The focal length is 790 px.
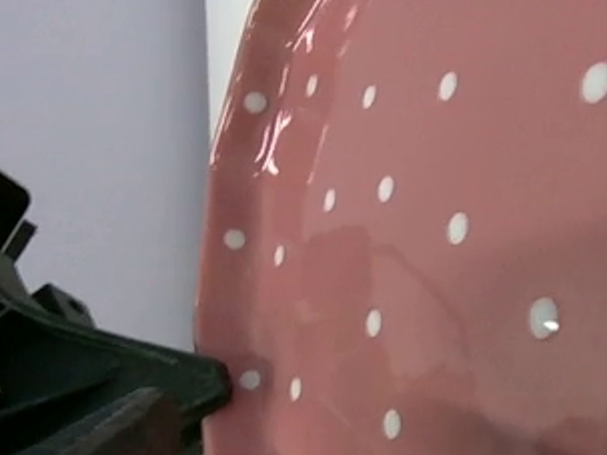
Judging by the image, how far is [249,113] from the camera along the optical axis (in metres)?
0.26

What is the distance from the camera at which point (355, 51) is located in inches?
8.72

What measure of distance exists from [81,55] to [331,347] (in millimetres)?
495

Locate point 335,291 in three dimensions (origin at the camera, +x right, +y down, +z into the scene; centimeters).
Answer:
(0.9, 1.8, 21.9)

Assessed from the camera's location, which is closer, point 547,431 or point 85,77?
point 547,431

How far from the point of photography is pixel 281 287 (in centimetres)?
24.4

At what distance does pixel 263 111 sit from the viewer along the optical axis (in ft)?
0.85

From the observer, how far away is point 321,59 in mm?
237

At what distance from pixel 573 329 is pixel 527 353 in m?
0.01

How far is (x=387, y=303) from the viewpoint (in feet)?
0.64

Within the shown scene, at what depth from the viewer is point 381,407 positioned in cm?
19.1

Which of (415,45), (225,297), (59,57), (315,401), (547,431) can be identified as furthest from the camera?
(59,57)

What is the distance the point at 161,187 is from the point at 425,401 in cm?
51.7

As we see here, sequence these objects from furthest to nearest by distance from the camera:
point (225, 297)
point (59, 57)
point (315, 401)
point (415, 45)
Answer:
point (59, 57), point (225, 297), point (315, 401), point (415, 45)

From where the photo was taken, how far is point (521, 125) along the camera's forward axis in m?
0.15

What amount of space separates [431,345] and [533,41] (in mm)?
69

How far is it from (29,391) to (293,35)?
5.44 inches

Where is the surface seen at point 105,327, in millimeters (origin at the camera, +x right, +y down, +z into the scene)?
(-160, 83, 660)

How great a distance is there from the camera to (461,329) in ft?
0.54

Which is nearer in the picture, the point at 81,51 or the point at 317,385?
the point at 317,385

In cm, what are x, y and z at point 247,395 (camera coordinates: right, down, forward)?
(-1.7, 5.1, 23.8)

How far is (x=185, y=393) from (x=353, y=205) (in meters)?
0.07

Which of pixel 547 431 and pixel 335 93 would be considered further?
pixel 335 93
